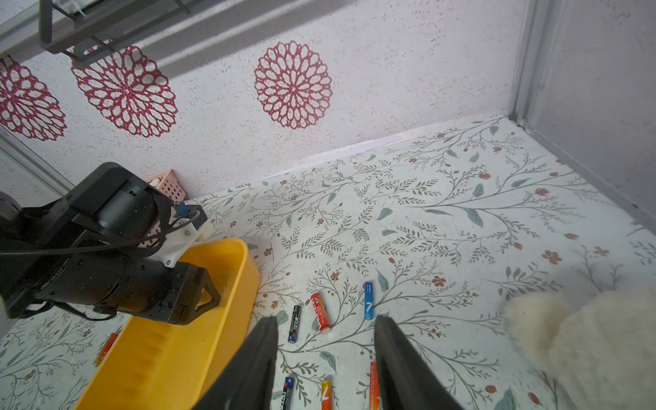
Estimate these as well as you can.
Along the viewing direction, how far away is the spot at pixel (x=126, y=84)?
About 50.6 cm
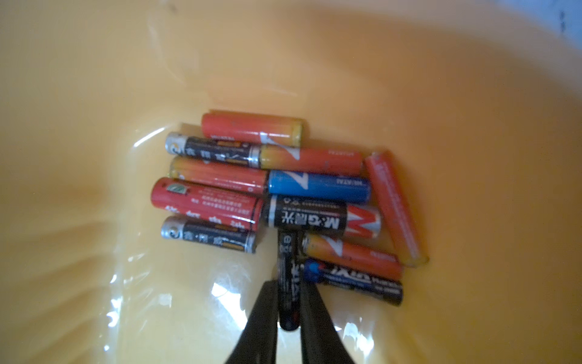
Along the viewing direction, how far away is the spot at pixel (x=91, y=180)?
About 9.1 cm
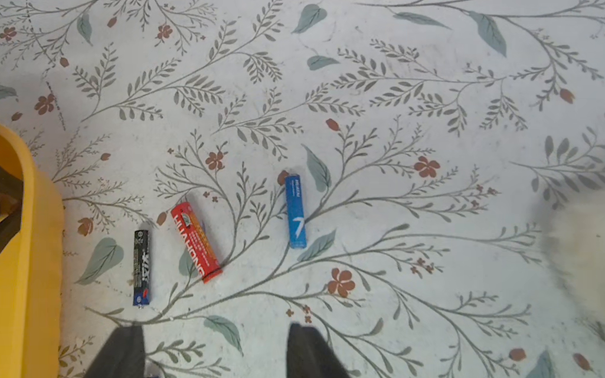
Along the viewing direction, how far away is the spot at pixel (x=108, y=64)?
About 28.2 cm
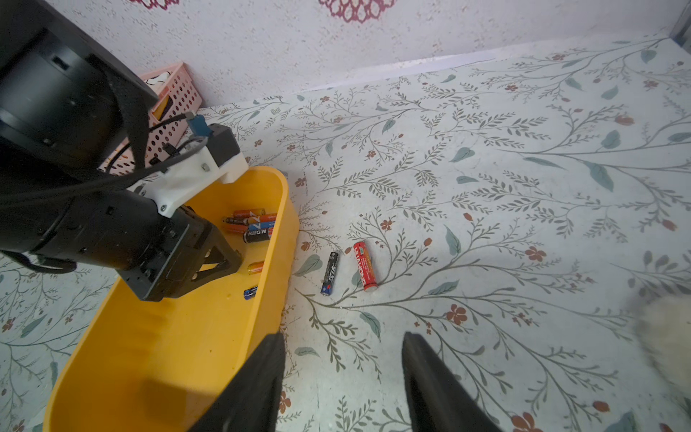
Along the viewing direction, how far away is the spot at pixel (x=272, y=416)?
About 9.0 cm
